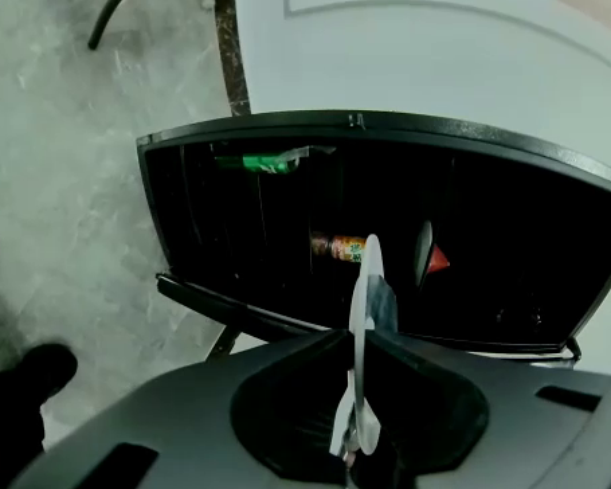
Along the optical axis, the spot at x=203, y=331 lies beyond the spot at x=470, y=90 by 426 mm.
Relative to the camera, the spot at x=465, y=102 sits at a depth of 335 mm.
Of the spot at x=269, y=116 and the spot at x=341, y=171, the camera is farther from the spot at x=341, y=171.
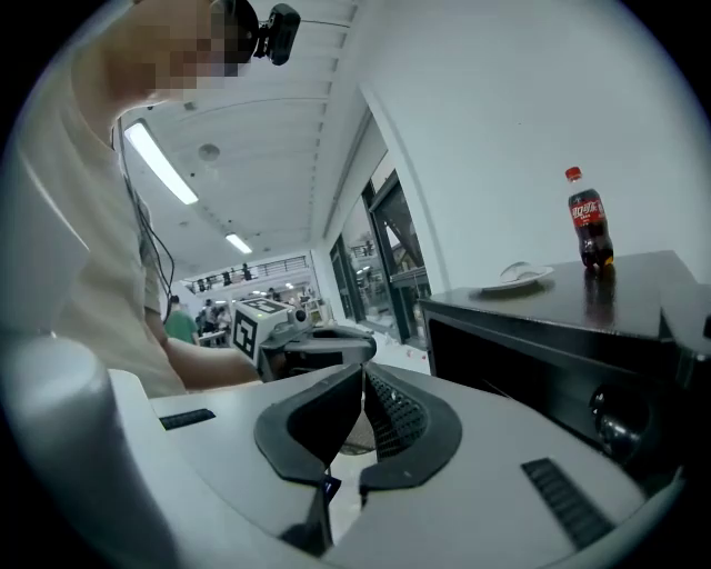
Along the optical axis, the spot at x=413, y=299 lies beyond the spot at x=487, y=213 by 1100 mm.
Relative to the camera, the spot at x=291, y=178 sits at a depth of 2171 mm.
Of the spot at x=329, y=350 and the spot at x=263, y=191, the camera is farther from the spot at x=263, y=191.
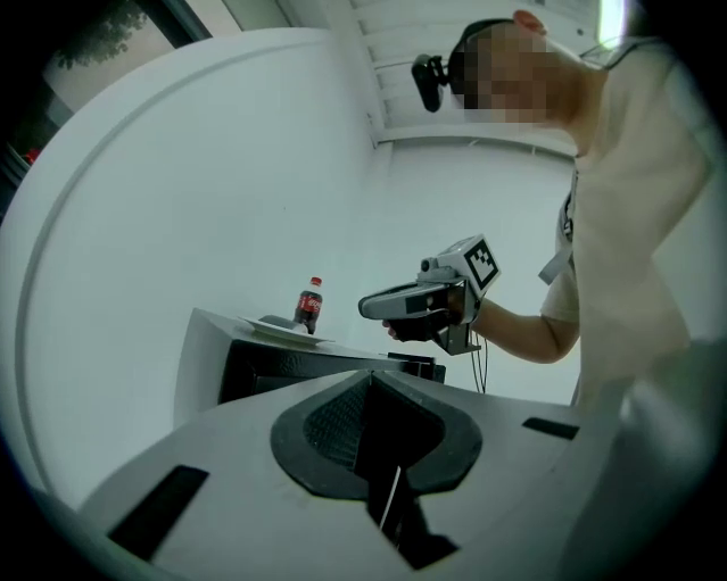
Along the optical axis, the spot at x=331, y=300 lies beyond the spot at x=216, y=273 by 453 mm.
Relative to the camera, the spot at x=306, y=291 sits at a depth of 425 mm.
Of the spot at x=281, y=162 and the spot at x=388, y=276, the camera is farther from the spot at x=388, y=276.
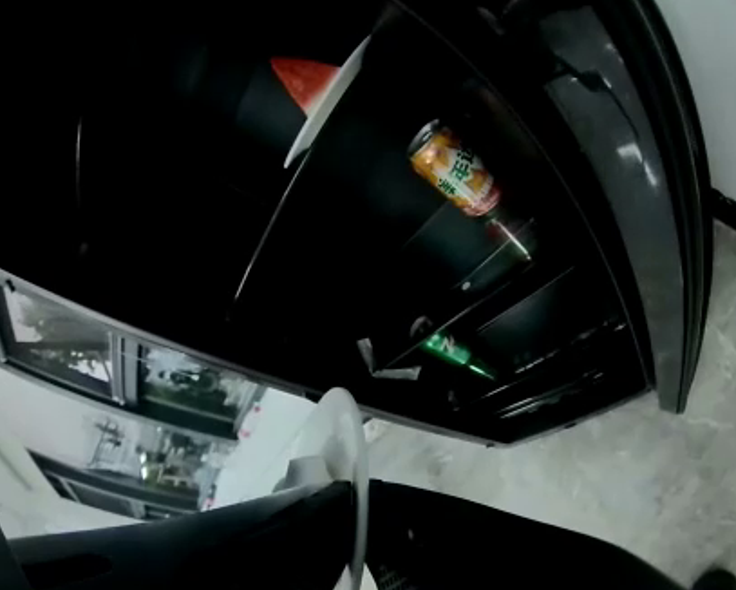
Along the optical axis, the spot at x=481, y=453 lies beyond the spot at x=261, y=125 by 277 mm.
Relative to the camera, the spot at x=176, y=422 sits at a depth of 1175 mm.
Of the spot at x=501, y=236 and the spot at x=120, y=404, the camera is farther from the spot at x=120, y=404.
